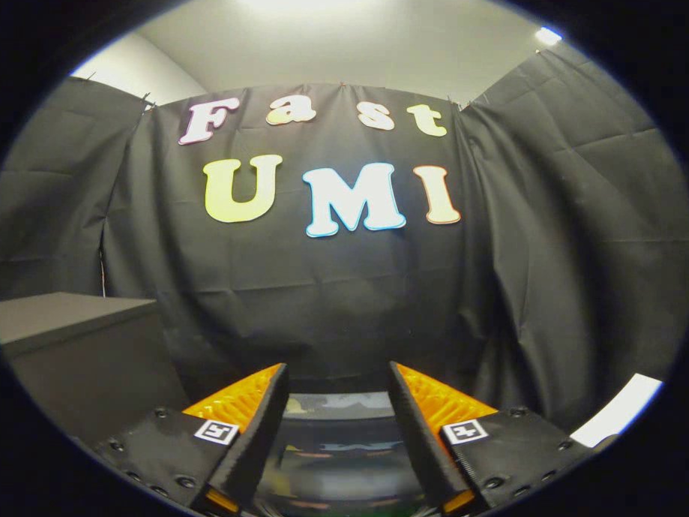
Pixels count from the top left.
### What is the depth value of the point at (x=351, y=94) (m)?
roughly 0.956 meters

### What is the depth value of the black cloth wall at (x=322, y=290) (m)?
roughly 0.811 meters

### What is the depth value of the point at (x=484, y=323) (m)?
roughly 0.846 meters

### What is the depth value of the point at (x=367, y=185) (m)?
roughly 0.880 meters

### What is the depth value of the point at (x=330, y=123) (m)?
roughly 0.925 meters

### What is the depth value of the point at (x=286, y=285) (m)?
roughly 0.809 meters

